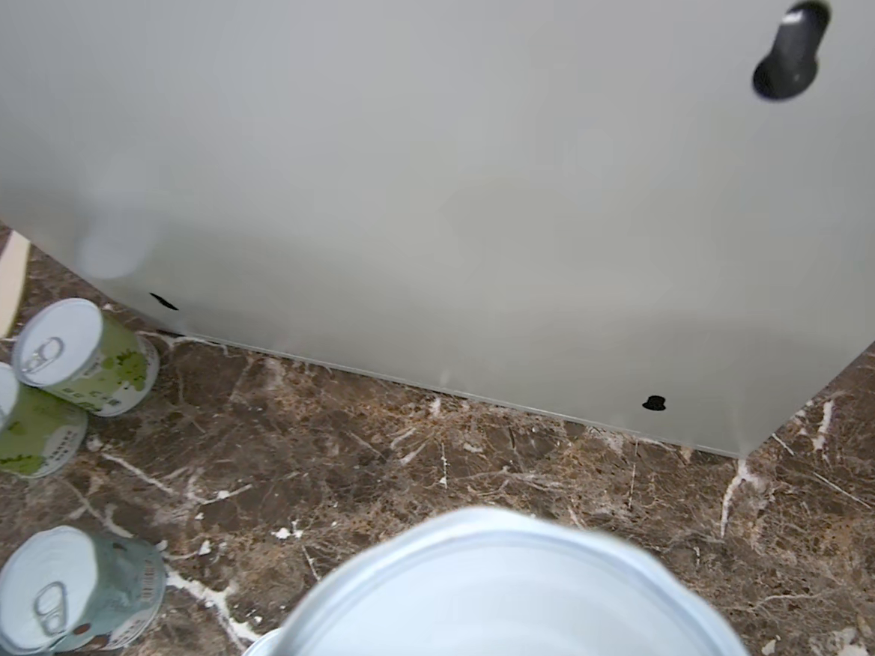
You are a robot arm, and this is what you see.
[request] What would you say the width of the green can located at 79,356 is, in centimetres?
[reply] It's about 7.1 centimetres across.
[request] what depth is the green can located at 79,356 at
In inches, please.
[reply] Roughly 15.6 inches from the viewpoint.
